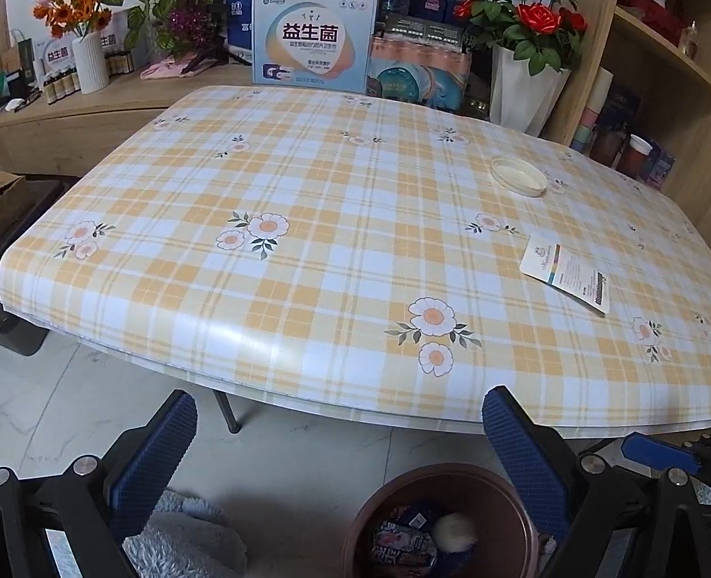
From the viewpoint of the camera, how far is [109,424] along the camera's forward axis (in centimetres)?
59.3

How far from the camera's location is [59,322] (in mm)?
249

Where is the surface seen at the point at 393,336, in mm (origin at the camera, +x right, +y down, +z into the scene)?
(28, 35, 261)

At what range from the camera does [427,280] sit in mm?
303

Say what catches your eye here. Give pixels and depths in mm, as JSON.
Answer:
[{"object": "yellow-checked flowered table", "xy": [339, 263], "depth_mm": 303}, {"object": "white shell-shaped container", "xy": [453, 532], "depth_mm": 430}]

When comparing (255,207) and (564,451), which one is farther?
(255,207)

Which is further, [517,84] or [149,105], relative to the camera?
[149,105]

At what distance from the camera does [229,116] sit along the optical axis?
498 mm

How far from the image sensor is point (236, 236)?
311 millimetres

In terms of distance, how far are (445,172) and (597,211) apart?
265mm

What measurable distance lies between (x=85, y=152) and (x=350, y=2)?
82.8 cm

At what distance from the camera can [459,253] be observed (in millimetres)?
333

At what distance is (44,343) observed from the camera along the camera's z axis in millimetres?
673

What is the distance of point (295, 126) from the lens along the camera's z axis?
48.5 centimetres

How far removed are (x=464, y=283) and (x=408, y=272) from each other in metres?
0.05

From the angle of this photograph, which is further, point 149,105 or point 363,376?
point 149,105

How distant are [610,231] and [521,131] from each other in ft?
1.12

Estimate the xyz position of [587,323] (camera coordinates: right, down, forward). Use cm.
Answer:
(22.9, 3.4, 29.5)
